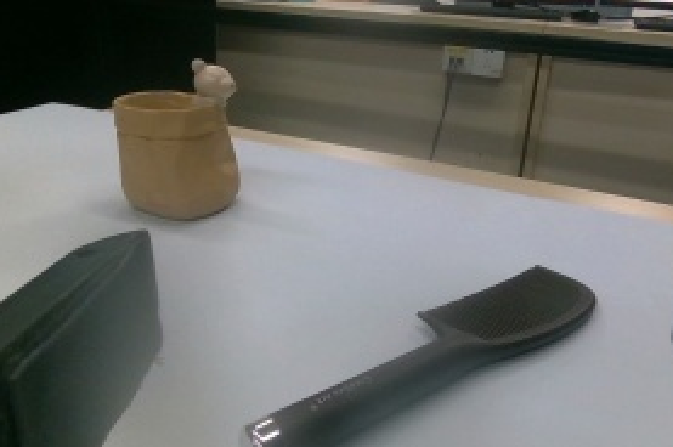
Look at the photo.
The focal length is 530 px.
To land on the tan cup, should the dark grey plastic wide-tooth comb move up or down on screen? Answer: Up
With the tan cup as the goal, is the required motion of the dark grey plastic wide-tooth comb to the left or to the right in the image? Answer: Left
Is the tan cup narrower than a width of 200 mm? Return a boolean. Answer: True
